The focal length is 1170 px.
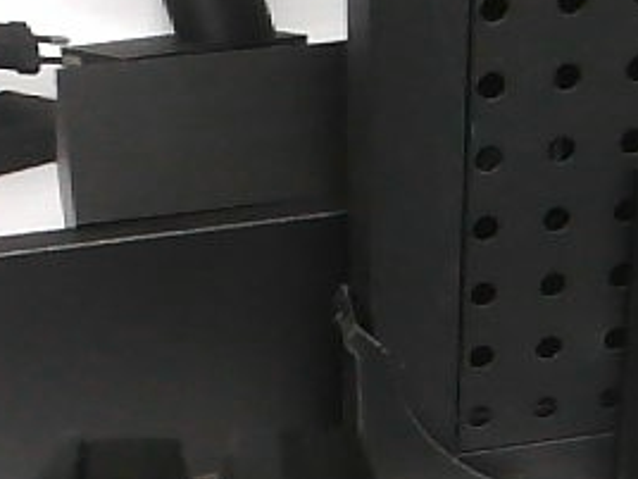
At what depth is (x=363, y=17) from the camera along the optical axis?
233 millimetres

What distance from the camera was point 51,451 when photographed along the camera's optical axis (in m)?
0.29

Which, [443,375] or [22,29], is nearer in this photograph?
[443,375]

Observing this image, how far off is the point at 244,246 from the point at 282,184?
1.8 centimetres

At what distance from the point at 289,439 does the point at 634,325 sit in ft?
0.59

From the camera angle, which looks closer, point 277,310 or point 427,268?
point 427,268

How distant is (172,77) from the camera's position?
283 millimetres

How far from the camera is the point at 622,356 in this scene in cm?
27.6

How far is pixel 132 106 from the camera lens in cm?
28.2

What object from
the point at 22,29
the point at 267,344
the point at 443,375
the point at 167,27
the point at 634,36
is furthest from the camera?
the point at 167,27

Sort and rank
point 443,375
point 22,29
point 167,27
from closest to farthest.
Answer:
point 443,375
point 22,29
point 167,27

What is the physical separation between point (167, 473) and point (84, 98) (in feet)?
0.63

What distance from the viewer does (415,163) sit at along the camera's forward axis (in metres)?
0.25

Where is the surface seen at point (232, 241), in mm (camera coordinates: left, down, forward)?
(21, 1, 276)

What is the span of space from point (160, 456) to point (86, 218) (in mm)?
180

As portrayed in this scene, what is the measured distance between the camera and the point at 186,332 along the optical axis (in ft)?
0.93

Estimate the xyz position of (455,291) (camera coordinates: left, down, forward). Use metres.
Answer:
(-0.030, 0.011, 0.260)

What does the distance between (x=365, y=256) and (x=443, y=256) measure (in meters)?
0.02

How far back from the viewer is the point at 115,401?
11.31 inches

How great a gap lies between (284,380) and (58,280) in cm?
6.3

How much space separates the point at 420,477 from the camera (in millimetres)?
278

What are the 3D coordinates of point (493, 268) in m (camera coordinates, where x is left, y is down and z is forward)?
(-0.038, 0.006, 0.260)
